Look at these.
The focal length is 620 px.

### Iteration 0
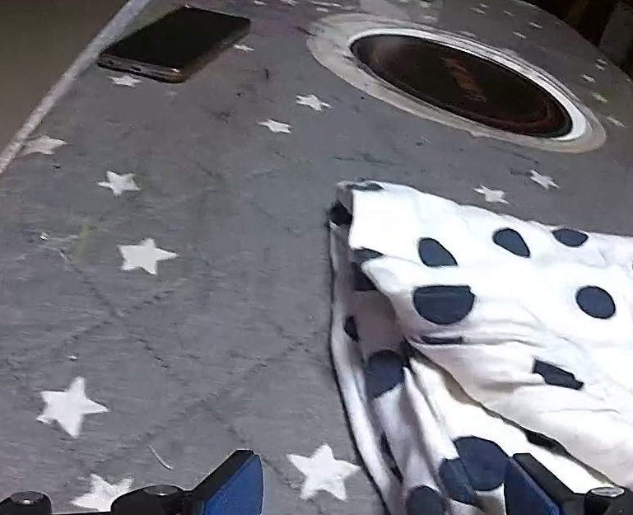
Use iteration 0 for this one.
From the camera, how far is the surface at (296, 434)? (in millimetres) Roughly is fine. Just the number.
218

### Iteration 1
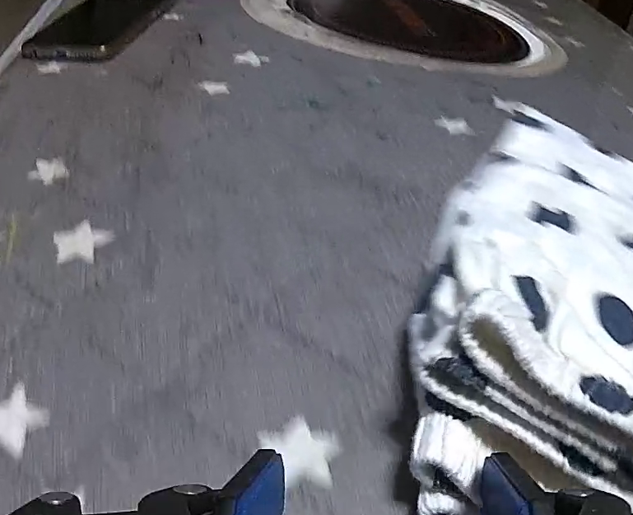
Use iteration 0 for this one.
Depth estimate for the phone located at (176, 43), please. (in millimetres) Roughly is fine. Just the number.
477
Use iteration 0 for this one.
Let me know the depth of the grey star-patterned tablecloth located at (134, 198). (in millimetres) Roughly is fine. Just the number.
313
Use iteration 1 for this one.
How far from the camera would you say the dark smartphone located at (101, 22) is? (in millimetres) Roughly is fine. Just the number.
439
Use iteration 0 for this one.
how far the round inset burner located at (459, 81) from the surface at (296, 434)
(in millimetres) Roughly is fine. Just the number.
470
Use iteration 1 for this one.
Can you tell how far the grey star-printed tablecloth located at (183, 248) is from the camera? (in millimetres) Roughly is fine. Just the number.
249
